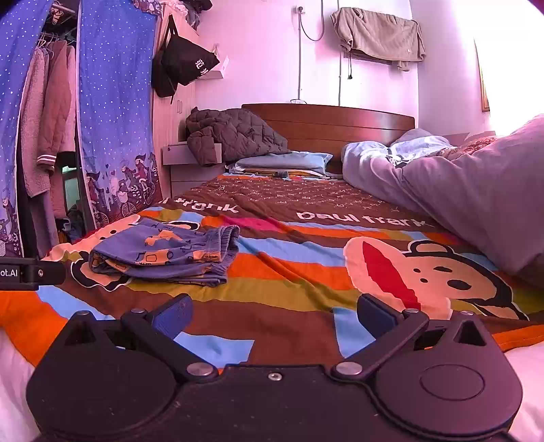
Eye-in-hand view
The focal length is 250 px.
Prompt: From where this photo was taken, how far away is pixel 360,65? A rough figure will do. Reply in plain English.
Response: The distance between the lens and pixel 360,65 is 178 cm.

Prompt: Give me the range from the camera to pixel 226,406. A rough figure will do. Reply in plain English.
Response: Looking through the camera, pixel 226,406 is about 4 cm away.

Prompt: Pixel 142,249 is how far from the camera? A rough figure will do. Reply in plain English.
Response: The estimated depth of pixel 142,249 from the camera is 36 cm.

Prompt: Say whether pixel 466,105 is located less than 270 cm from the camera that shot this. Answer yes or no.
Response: yes

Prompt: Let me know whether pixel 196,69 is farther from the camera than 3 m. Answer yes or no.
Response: no

